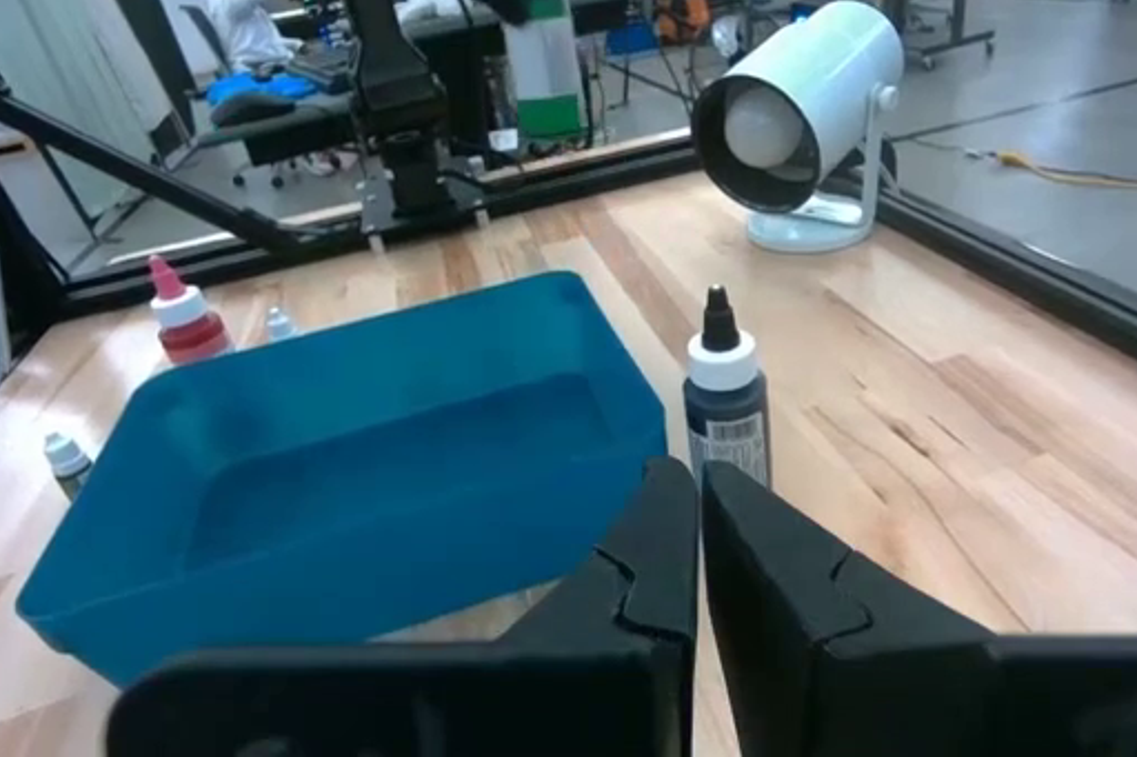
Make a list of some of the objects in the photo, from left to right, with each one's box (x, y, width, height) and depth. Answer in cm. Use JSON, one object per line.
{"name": "blue plastic bin", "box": [18, 273, 648, 413], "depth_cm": 40.6}
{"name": "small white-capped bottle", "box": [44, 433, 49, 66], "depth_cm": 40.6}
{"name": "red glue bottle", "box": [149, 255, 84, 111], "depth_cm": 42.3}
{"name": "small white-capped bottle", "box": [266, 306, 32, 36], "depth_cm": 50.4}
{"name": "black glue bottle", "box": [684, 286, 89, 202], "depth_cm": 28.5}
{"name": "white desk lamp", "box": [693, 0, 211, 253], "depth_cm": 52.5}

